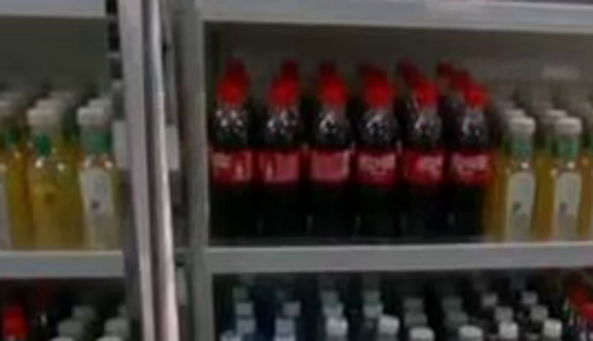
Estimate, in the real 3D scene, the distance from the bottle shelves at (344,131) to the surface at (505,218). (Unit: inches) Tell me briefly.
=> Straight line: 11.2 inches.
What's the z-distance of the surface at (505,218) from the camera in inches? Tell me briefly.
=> 43.7 inches or so.
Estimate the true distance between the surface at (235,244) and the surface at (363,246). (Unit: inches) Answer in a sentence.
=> They're about 7.5 inches apart.
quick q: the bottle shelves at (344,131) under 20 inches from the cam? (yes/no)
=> no
